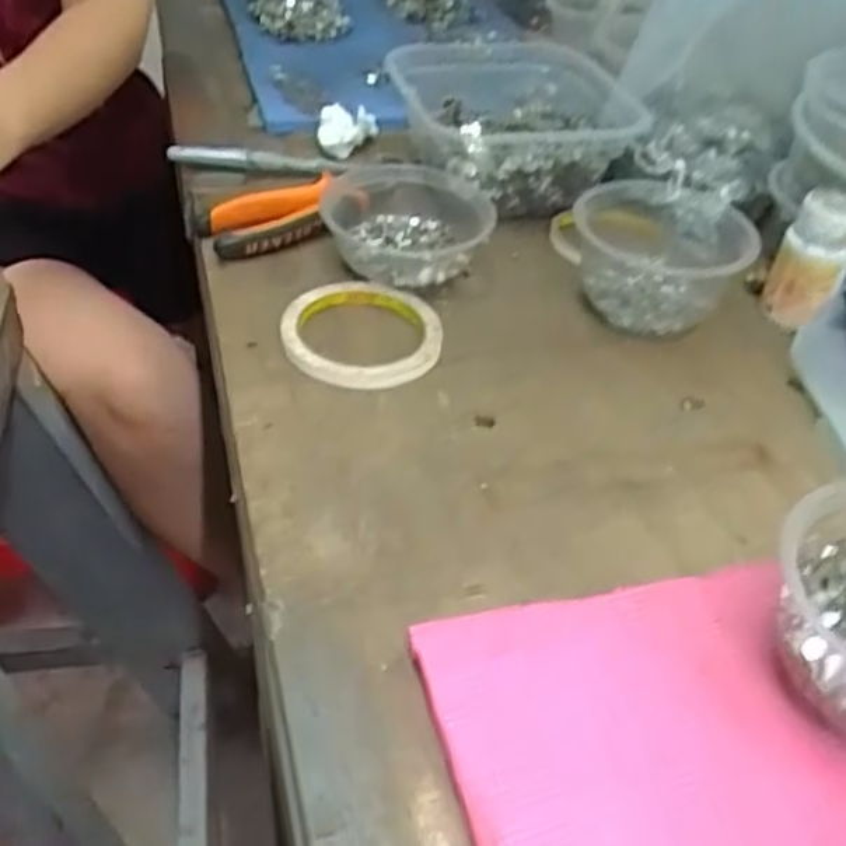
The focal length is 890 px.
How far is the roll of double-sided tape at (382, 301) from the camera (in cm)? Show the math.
Endpoints: (280, 336), (443, 336)
True size ≈ 10.2 cm
Size in the image = 443 - 280 = 163 px
Distance from the camera = focal length * true size / size in the image = 890 * 10.2 / 163 = 55.7 cm
